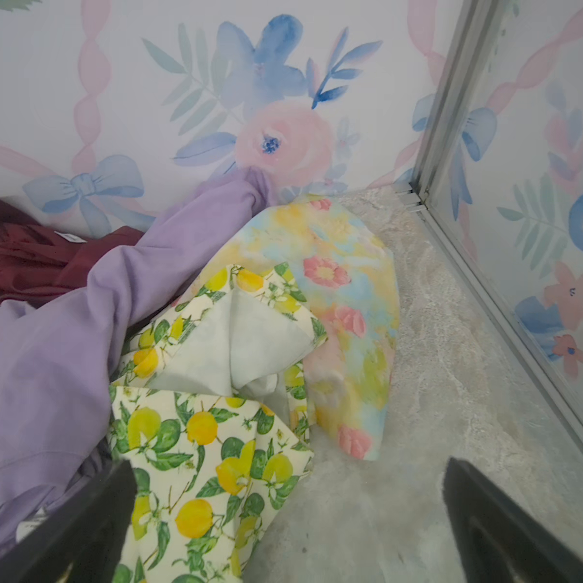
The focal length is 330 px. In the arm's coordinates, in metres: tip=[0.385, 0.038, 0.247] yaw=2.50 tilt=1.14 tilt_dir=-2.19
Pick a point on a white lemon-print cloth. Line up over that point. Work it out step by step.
White lemon-print cloth: at (200, 455)
Spot straight below the gripper: (298, 536)
Offset right in the image ≈ -0.068 m
Offset up in the image ≈ 0.041 m
Image right, in the arm's axes = (cos(yaw), sin(yaw)) = (cos(2.50), sin(2.50)) = (-0.801, 0.598)
Image up, in the arm's axes = (-sin(yaw), cos(yaw)) = (-0.598, -0.801)
Move = offset right * image right + offset up * image up = -0.068 * (-0.801, 0.598) + 0.041 * (-0.598, -0.801) = (0.030, -0.074) m
Target = tip + move = (0.385, 0.038) + (0.030, -0.074) = (0.415, -0.036) m
Length of the move = sqrt(0.030^2 + (-0.074)^2) = 0.080 m
Already lined up (within 0.02 m)? 0.080 >= 0.02, so no
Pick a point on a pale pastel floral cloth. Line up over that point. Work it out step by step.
Pale pastel floral cloth: at (351, 282)
Spot straight below the gripper: (298, 536)
Offset right in the image ≈ 0.062 m
Offset up in the image ≈ 0.201 m
Image right, in the arm's axes = (cos(yaw), sin(yaw)) = (cos(2.50), sin(2.50)) = (-0.801, 0.598)
Image up, in the arm's axes = (-sin(yaw), cos(yaw)) = (-0.598, -0.801)
Move = offset right * image right + offset up * image up = 0.062 * (-0.801, 0.598) + 0.201 * (-0.598, -0.801) = (-0.170, -0.124) m
Target = tip + move = (0.385, 0.038) + (-0.170, -0.124) = (0.215, -0.086) m
Length of the move = sqrt((-0.170)^2 + (-0.124)^2) = 0.210 m
Already lined up (within 0.02 m)? 0.210 >= 0.02, so no
